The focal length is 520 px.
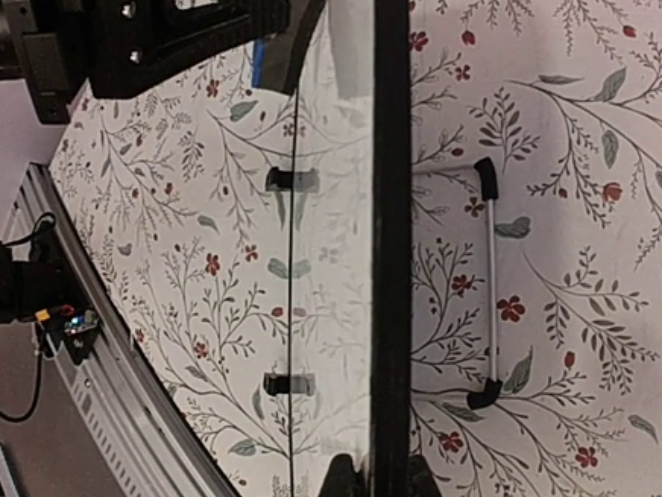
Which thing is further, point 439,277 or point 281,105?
point 281,105

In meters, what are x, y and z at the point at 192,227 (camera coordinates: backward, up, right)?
(-0.461, 0.018, -0.126)

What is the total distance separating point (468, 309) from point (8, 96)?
64.7cm

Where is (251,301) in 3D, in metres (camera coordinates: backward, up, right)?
(-0.415, -0.043, -0.064)

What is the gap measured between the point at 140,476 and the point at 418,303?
0.363 metres

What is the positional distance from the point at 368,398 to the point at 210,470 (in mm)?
413

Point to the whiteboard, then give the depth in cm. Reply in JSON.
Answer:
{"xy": [392, 152], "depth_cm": 7.8}

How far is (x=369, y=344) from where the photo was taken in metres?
0.076

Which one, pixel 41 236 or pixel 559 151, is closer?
pixel 559 151

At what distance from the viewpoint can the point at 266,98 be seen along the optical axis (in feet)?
1.386

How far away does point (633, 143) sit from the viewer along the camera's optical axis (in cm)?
26.3

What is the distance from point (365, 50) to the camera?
0.088 metres

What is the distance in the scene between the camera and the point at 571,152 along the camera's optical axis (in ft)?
0.934

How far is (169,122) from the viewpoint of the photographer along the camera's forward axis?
494 mm

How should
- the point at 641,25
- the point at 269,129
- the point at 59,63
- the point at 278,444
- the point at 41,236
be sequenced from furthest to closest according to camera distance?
the point at 41,236 → the point at 269,129 → the point at 278,444 → the point at 641,25 → the point at 59,63

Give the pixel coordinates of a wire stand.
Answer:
(489, 289)

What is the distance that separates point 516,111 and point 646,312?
14.8 centimetres

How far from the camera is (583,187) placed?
28.0 cm

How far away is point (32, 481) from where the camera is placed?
2.107 ft
